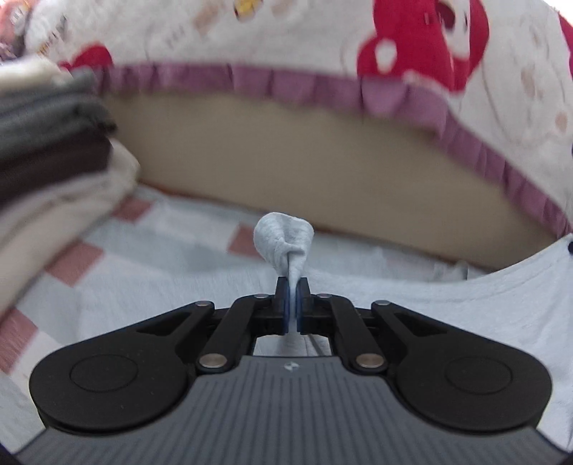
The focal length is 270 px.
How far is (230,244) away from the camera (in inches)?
14.57

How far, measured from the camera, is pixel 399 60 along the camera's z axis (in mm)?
246

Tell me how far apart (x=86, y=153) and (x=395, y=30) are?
1.341 feet

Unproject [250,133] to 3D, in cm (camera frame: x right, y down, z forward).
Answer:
(-5.6, -12.9, 33.7)

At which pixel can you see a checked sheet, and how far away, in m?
(72,261), 0.248 m

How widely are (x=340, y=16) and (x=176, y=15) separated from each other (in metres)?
0.26

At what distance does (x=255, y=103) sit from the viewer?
31.7 cm

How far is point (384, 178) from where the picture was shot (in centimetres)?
32.1

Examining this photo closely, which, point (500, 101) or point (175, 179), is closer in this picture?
point (500, 101)

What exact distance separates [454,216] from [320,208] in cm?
18.6

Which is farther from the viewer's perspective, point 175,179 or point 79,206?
point 175,179

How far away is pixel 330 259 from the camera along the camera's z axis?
0.37m

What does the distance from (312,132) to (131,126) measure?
1.002 ft

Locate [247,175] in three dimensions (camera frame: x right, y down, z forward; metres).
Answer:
(-0.063, -0.077, 0.365)

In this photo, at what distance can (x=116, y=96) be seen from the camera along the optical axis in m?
0.35

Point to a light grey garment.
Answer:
(447, 304)

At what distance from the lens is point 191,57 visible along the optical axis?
30.7 centimetres

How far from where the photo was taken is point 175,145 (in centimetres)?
36.8
